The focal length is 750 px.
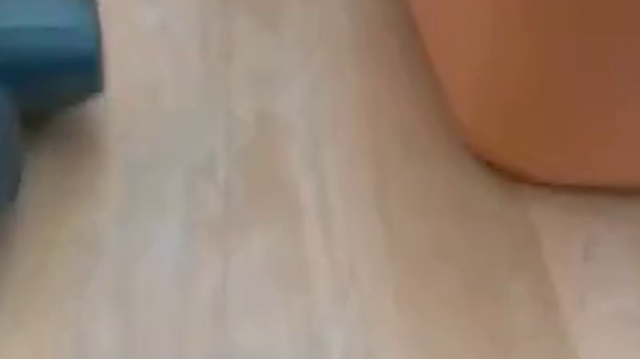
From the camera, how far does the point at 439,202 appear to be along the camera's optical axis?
0.778 feet

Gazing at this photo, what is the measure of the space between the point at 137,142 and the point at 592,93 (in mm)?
128

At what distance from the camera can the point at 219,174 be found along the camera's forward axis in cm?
22.7

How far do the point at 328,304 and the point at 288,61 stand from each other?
0.110 metres

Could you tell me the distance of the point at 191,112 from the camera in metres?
0.247

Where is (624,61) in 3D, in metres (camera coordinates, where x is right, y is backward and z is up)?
(0.075, -0.212, 0.029)

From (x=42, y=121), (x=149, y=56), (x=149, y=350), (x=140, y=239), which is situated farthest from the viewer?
(x=149, y=56)

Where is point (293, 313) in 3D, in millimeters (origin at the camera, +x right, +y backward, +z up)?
(-7, -194, -35)

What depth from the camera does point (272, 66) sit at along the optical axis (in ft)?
0.900

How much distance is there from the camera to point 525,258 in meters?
0.226

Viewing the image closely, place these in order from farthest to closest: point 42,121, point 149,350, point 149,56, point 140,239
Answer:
point 149,56 > point 42,121 > point 140,239 > point 149,350

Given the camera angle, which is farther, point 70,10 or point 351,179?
point 351,179

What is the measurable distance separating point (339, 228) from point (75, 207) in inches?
2.98

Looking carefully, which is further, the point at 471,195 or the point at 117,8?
the point at 117,8

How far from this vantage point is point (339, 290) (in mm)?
203

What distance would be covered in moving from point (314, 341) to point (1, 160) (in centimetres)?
9.0

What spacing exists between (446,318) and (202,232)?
69 millimetres

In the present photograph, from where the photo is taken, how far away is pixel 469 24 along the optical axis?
0.771 feet

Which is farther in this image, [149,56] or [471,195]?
[149,56]

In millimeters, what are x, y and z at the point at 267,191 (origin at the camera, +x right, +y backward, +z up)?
(-16, -226, -4)

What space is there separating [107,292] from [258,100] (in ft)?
0.316

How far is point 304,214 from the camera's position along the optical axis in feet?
0.730

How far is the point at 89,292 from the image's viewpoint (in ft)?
0.606
